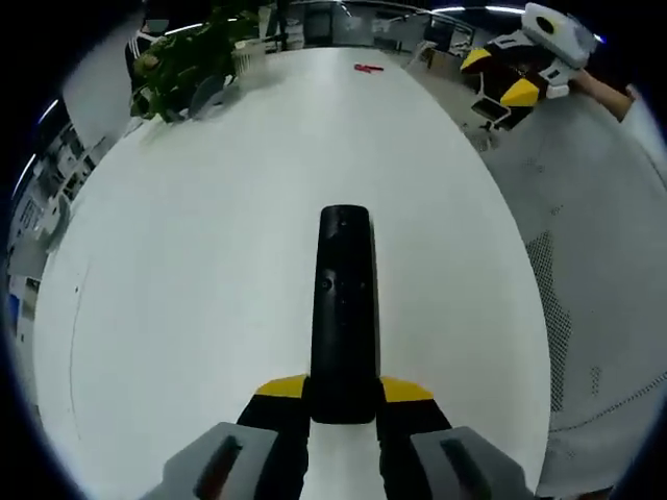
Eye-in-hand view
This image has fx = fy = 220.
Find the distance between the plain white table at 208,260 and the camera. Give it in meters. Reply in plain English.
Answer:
The range from the camera to the plain white table at 208,260 is 0.168 meters.
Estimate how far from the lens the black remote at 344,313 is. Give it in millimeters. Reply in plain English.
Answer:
Measured from the camera, the black remote at 344,313 is 132 millimeters away.
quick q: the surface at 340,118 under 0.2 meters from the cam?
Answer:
no
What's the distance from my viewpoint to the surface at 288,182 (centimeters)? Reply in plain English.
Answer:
Measured from the camera, the surface at 288,182 is 20.9 centimeters away.
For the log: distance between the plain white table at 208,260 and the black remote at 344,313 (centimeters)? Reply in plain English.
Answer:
The black remote at 344,313 lies at a distance from the plain white table at 208,260 of about 12.9 centimeters.
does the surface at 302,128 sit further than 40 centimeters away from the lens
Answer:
no
